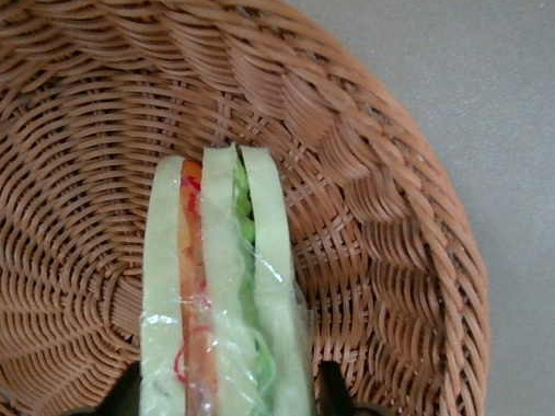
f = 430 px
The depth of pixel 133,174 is 19 cm.
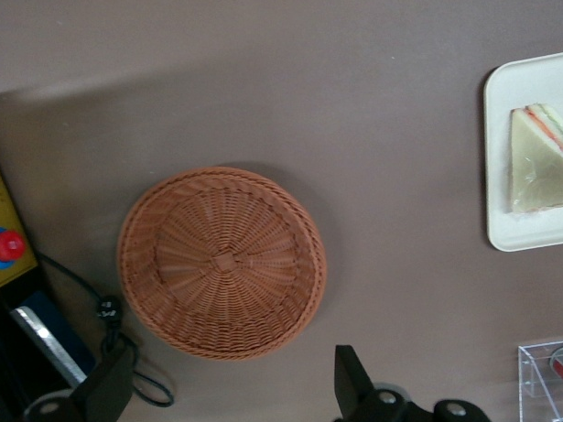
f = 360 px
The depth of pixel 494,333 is 57 cm.
